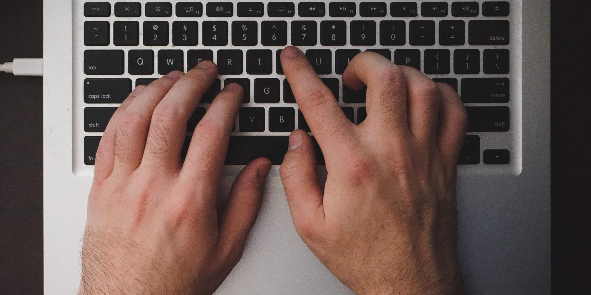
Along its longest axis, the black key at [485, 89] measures 0.031m.
